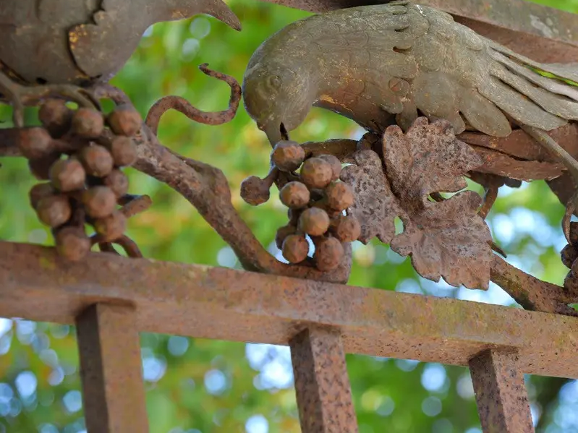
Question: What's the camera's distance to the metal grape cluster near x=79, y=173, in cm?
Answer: I'd say 90.1 cm.

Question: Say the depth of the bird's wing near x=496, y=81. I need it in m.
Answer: Roughly 1.101 m.

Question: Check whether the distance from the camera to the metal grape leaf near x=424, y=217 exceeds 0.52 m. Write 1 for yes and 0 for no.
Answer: 1

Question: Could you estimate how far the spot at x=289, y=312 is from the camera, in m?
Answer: About 0.966 m.

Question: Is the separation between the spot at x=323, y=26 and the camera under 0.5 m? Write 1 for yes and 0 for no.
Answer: 0

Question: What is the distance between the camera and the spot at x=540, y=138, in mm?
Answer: Looks like 1110 mm.

